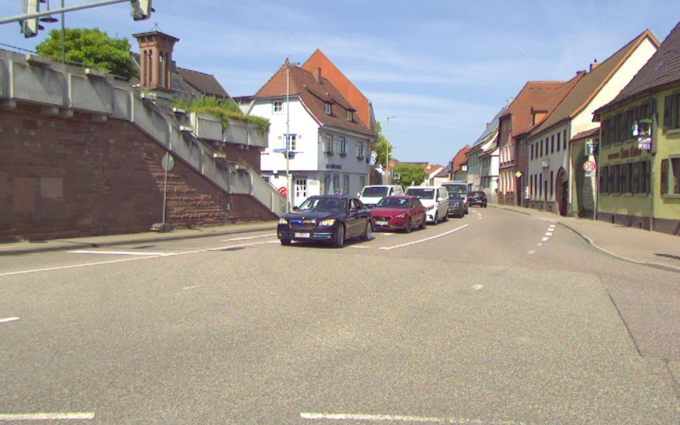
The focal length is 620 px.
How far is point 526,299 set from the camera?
9649mm

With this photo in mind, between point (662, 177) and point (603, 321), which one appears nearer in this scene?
point (603, 321)

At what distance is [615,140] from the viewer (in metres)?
33.6

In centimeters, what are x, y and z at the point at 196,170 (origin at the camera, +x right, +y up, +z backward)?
(-624, 175, -2649)

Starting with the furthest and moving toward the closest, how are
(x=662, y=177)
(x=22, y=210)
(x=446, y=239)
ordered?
(x=662, y=177), (x=446, y=239), (x=22, y=210)

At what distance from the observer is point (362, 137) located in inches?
2020

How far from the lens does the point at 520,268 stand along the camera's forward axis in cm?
1363

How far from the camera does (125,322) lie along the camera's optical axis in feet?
21.9

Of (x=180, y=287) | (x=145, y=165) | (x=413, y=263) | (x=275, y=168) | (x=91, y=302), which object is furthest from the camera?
(x=275, y=168)

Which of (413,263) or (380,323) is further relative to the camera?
(413,263)

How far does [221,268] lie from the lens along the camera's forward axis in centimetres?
1163

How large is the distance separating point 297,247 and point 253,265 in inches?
160

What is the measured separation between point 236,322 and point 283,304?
1.30 metres

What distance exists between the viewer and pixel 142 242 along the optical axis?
17.7 meters

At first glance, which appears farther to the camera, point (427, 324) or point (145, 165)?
point (145, 165)

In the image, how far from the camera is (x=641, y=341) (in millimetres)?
7184

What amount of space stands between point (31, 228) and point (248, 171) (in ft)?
43.2

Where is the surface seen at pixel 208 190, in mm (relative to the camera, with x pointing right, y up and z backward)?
(-5915, 913, -27411)

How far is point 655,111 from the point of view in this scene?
1173 inches

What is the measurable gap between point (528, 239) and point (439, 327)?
15.2 meters

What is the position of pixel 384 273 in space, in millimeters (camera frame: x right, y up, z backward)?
(792, -1094, -11676)

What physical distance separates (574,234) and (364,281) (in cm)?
1656

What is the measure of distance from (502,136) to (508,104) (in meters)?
3.81
